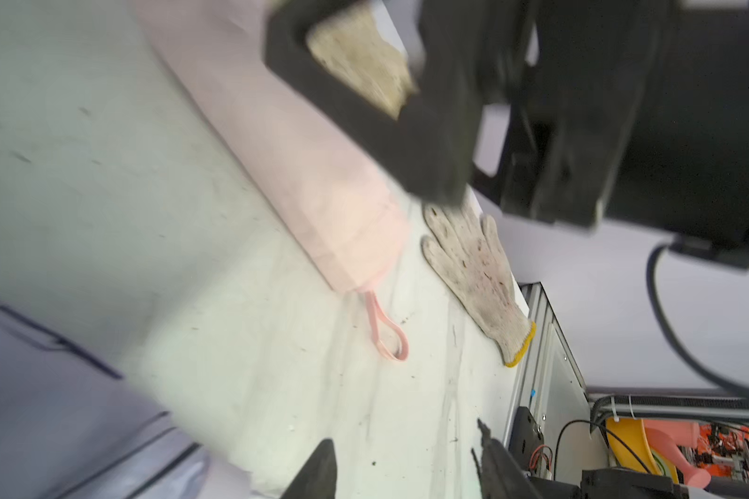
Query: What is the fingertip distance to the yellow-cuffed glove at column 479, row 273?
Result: 283 mm
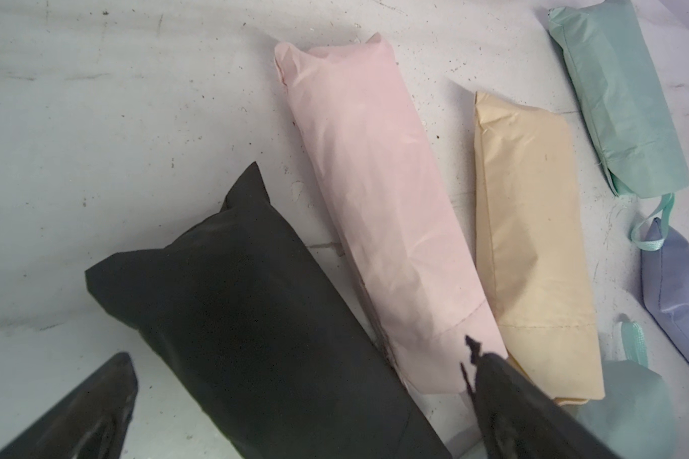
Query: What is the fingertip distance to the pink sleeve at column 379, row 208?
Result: 80 mm
